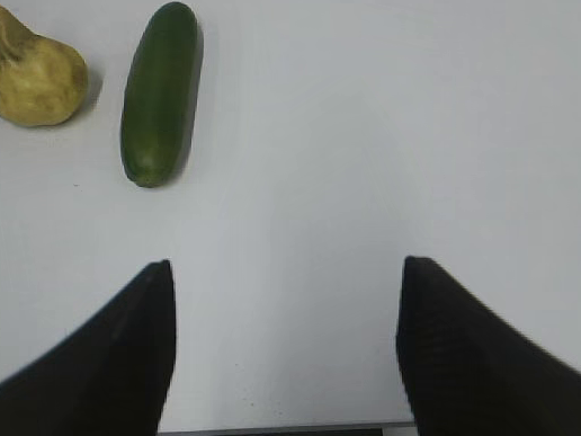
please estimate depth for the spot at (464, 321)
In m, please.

0.092

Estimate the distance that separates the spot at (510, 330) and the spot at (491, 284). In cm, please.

27.1

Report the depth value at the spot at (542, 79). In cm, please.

42.8

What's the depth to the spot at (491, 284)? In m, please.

0.346

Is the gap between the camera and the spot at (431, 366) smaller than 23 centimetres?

yes

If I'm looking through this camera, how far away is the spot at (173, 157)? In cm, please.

37.6

